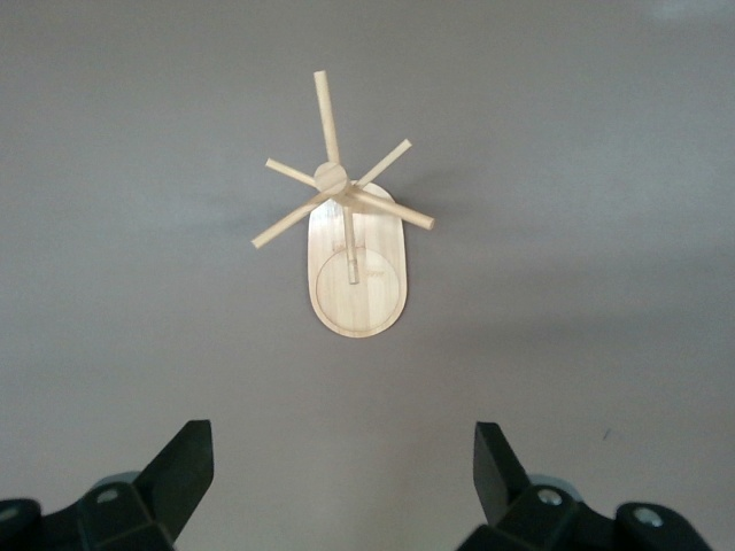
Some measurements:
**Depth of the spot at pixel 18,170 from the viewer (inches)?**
Looks like 24.8 in.

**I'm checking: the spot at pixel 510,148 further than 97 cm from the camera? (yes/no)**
No.

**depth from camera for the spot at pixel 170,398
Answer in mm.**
Roughly 659 mm from the viewpoint.

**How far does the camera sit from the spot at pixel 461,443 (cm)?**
About 65.5 cm.

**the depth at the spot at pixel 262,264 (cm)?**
The spot at pixel 262,264 sits about 63.5 cm away.

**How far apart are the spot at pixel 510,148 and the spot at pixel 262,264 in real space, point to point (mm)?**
I'd say 382 mm.

